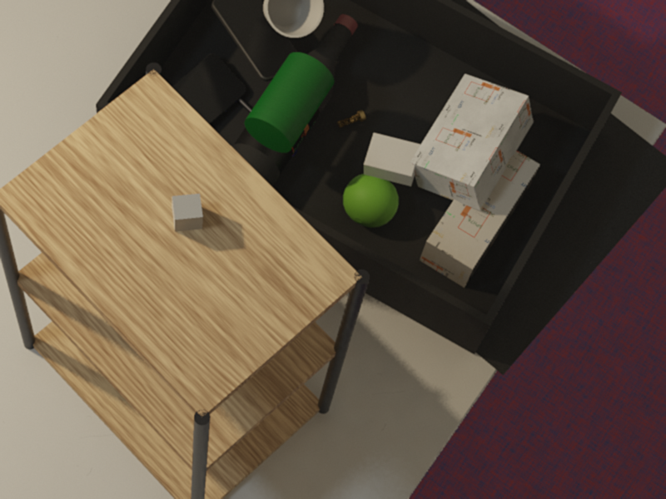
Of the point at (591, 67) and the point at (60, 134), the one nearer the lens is the point at (60, 134).
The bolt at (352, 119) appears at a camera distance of 2.3 m.
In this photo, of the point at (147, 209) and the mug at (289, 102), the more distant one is the mug at (289, 102).
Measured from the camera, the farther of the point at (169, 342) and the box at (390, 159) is the box at (390, 159).
